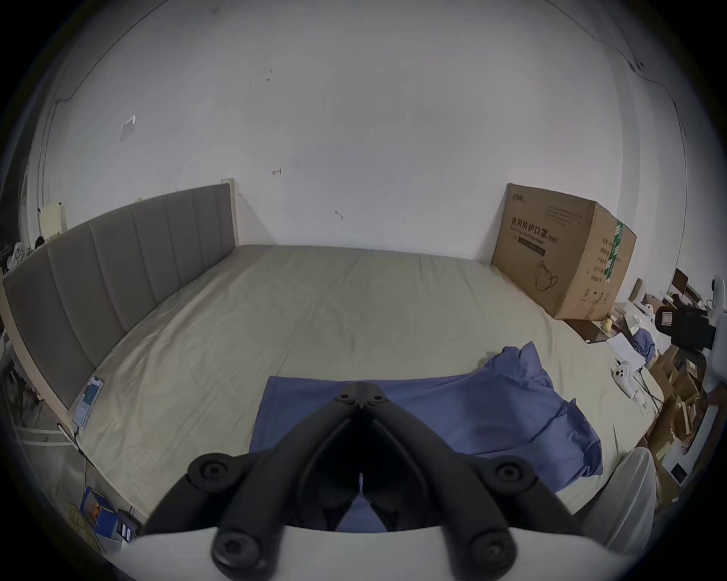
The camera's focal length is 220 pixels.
### Could you tell me how far apart point <475, 264> and the shirt at <453, 417> really are, in inches?
37.4 inches

### Could you tell me how far apart point <287, 187> and point <493, 330> really are, in inches?
43.3 inches

### Could you tell me how far apart point <227, 159> and point <397, 255> really are, in inches?
42.3 inches

